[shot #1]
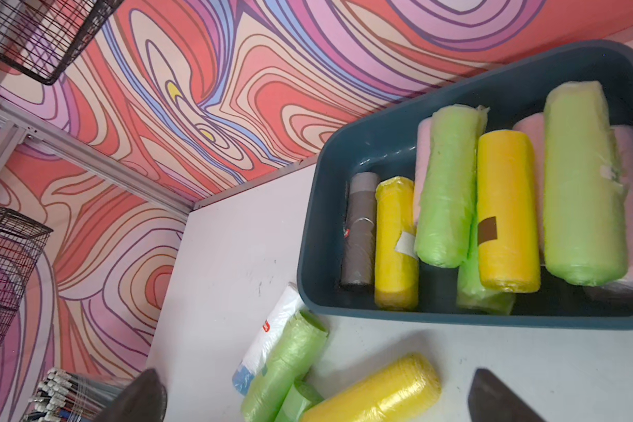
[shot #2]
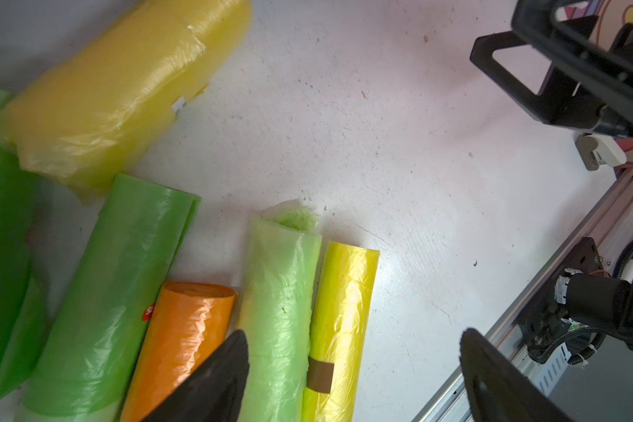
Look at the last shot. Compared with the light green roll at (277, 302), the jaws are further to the right in the image.
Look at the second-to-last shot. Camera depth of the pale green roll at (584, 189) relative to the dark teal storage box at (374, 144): closer.
